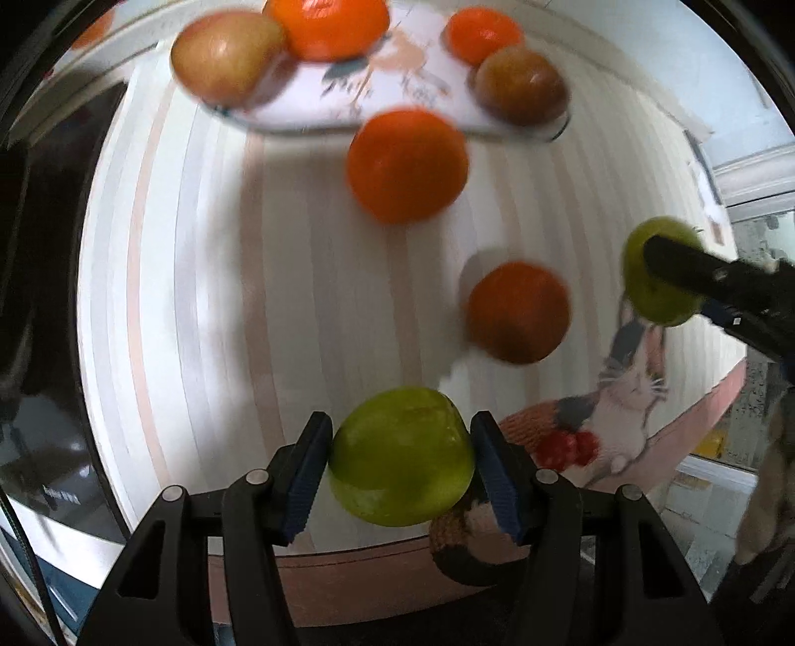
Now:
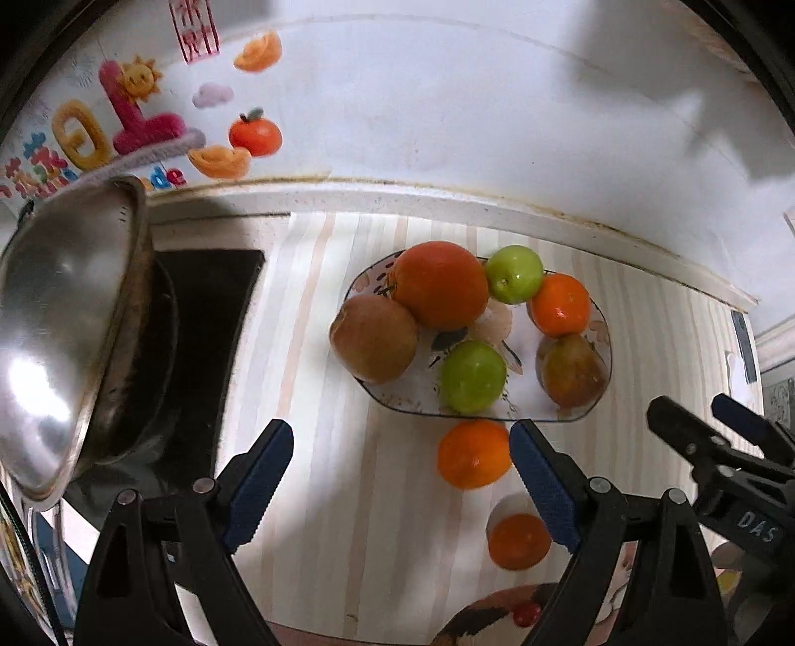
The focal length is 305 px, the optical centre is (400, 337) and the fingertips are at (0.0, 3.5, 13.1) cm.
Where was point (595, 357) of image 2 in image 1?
[547, 62]
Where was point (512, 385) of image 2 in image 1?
[442, 107]
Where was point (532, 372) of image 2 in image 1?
[465, 98]
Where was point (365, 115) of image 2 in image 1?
out of view
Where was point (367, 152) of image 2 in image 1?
out of view
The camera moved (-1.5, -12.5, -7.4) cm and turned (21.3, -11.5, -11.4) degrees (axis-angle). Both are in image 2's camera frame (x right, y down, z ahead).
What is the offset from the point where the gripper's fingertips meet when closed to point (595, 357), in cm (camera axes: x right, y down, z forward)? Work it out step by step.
Same point in image 1: (547, 62)
Lens distortion: too large to triangulate
Estimated depth: about 22.3 cm
Right of the camera: about 16.7 cm
Down from the camera: about 1.7 cm
From the fingertips = (right, down, depth) - fingertips = (16.7, 1.7, 22.3) - (0.0, 3.5, 13.1) = (16.7, -1.8, 9.2) cm
If I closed now, would that point be between the fingertips? no
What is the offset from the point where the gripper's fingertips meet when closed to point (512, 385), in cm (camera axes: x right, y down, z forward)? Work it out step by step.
Same point in image 1: (442, 107)
Lens distortion: too large to triangulate
Estimated depth: about 27.1 cm
Right of the camera: about 10.5 cm
Down from the camera: about 4.5 cm
From the fingertips = (right, down, depth) - fingertips = (10.5, 4.5, 27.1) - (0.0, 3.5, 13.1) = (10.5, 1.0, 14.0) cm
If I closed now, would that point be between the fingertips? no
